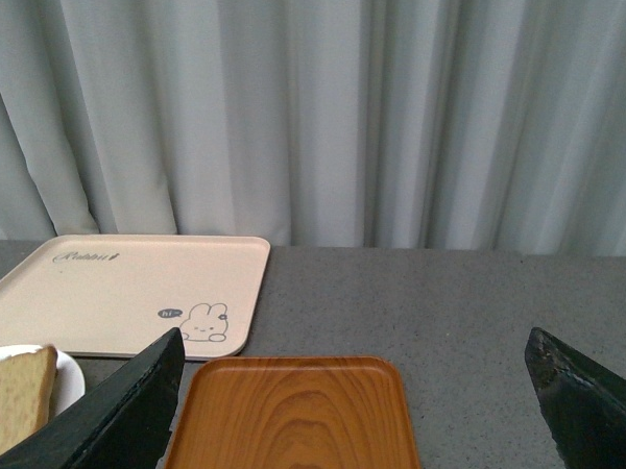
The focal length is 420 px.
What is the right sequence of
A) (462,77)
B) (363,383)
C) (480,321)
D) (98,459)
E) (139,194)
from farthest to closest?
1. (139,194)
2. (462,77)
3. (480,321)
4. (363,383)
5. (98,459)

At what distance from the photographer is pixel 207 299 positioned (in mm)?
559

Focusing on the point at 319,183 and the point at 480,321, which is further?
the point at 319,183

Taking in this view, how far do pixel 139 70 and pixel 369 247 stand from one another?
430mm

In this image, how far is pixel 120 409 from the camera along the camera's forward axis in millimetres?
71

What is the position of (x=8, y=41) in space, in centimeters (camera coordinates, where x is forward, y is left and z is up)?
(51.8, 37.8, 24.1)

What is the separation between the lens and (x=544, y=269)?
629 millimetres

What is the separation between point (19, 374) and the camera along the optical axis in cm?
37.3

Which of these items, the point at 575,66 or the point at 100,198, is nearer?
the point at 575,66

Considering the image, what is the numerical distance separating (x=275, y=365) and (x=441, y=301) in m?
0.24

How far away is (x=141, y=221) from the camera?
0.66 metres

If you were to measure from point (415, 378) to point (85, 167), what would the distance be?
1.842 ft

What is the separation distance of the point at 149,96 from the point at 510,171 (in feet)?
1.77

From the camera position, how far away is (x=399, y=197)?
0.65 meters

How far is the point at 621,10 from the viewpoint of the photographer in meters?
0.50

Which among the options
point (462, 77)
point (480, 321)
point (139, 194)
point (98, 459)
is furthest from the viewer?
point (139, 194)

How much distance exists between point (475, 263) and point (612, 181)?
237mm

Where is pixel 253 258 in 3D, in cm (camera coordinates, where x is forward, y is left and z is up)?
(64.5, 9.3, -3.8)

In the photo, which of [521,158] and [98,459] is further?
[521,158]

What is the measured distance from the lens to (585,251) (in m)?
0.68

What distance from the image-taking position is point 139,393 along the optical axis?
0.250 feet

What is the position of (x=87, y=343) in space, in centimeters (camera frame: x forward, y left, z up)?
(48.6, 26.8, -12.9)

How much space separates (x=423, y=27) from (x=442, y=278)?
1.120ft
